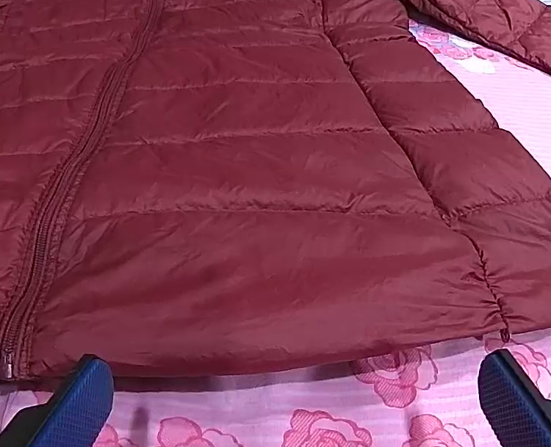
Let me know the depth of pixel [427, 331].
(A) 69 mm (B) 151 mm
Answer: B
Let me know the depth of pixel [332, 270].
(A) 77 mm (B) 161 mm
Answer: B
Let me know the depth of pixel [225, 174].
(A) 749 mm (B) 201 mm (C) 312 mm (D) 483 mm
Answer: B
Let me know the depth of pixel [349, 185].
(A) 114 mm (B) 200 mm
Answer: B
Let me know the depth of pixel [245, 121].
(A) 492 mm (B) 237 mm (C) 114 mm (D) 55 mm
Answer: B
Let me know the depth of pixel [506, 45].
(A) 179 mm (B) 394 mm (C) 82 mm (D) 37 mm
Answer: B
